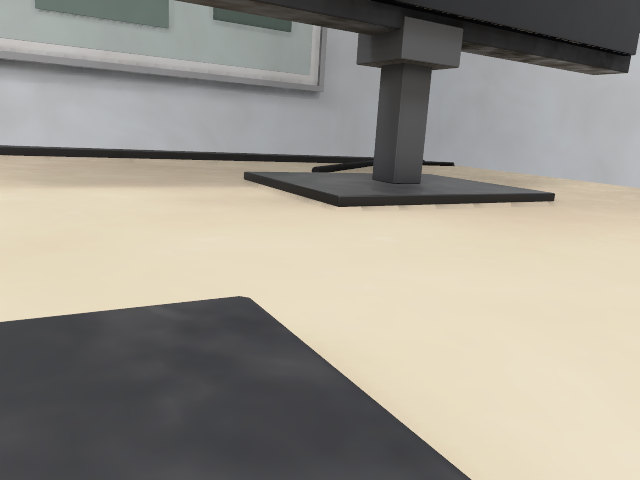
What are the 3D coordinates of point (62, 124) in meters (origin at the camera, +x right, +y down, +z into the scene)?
(-1.143, -0.513, 2.304)

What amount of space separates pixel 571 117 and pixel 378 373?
7.763 ft

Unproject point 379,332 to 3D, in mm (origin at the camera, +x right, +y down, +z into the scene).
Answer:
(24, 37, 210)

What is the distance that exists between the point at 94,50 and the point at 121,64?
0.119 metres

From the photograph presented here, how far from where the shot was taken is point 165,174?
0.766 m

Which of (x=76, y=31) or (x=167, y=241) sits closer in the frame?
(x=167, y=241)

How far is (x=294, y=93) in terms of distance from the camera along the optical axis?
283.8 centimetres

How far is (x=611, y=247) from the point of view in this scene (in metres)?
0.419

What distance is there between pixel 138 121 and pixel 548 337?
8.248ft

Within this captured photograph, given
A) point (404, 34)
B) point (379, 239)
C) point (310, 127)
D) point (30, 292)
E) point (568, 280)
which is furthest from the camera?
point (310, 127)

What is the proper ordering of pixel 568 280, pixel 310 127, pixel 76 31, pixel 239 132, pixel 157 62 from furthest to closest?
1. pixel 310 127
2. pixel 239 132
3. pixel 157 62
4. pixel 76 31
5. pixel 568 280

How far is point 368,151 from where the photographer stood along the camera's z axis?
10.388ft

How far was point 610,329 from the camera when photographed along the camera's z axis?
0.755ft

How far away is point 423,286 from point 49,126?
2.414m

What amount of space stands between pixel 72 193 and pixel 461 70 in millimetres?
2564

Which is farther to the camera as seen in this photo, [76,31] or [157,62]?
[157,62]

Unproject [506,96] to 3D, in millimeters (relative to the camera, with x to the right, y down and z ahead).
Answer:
(897, -690, 2497)

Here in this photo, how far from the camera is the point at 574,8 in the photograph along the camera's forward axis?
0.760m

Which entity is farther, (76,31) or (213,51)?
(213,51)

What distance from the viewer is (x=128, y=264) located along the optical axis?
285 mm

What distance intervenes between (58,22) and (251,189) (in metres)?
2.011

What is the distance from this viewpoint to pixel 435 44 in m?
0.664

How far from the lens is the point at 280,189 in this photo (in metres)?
0.659
